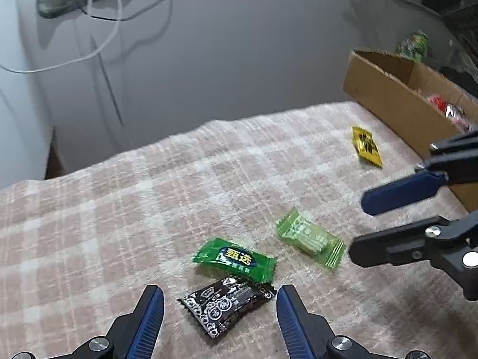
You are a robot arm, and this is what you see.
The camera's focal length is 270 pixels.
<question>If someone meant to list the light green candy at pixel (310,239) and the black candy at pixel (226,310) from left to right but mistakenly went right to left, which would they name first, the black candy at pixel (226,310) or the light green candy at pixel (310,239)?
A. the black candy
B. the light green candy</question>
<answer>B</answer>
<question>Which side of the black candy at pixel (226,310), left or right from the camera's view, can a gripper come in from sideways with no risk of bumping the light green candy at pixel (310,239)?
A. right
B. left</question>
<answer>B</answer>
